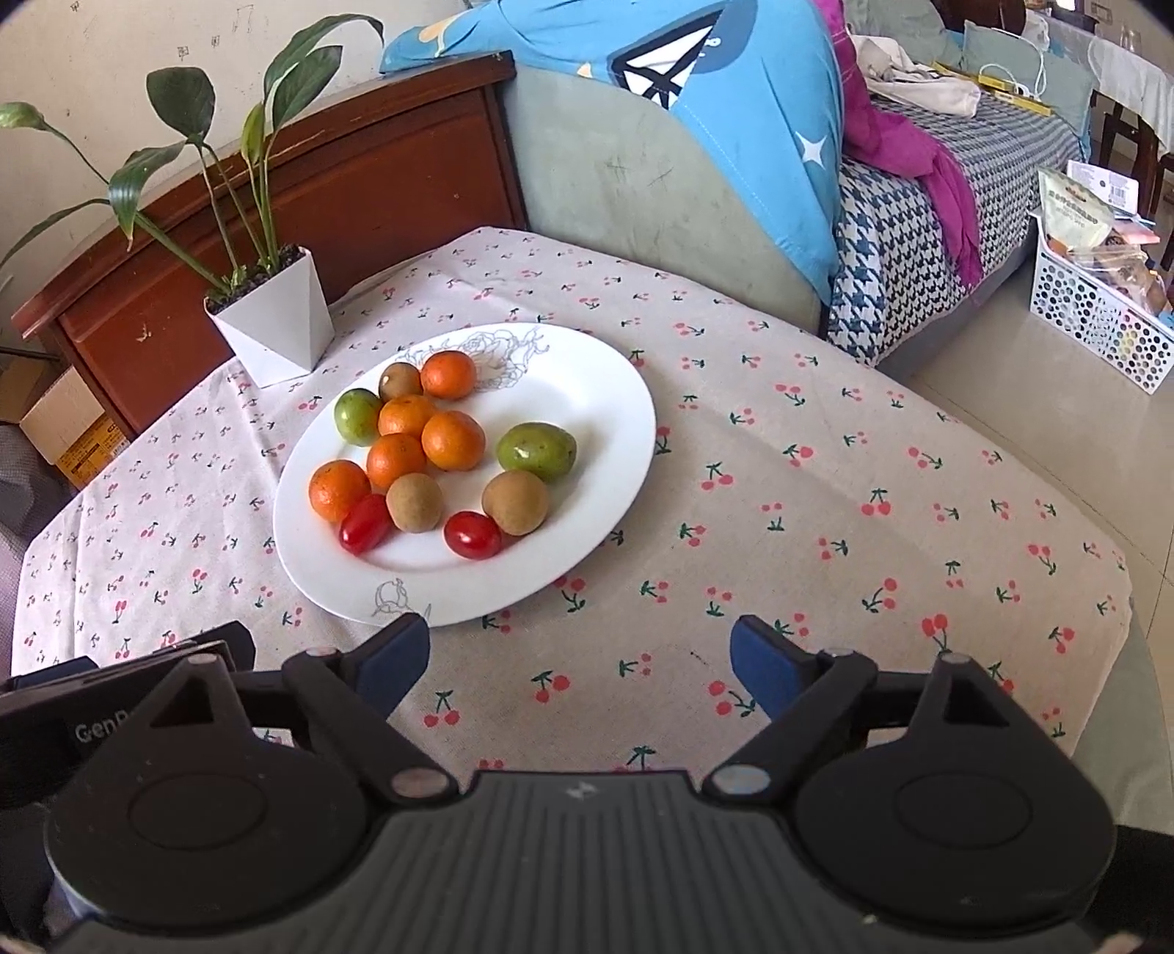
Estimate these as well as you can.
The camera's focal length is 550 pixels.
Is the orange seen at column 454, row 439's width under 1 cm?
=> No.
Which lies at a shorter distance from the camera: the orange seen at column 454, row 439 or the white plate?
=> orange
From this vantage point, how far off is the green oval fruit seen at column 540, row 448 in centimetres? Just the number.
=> 23.5
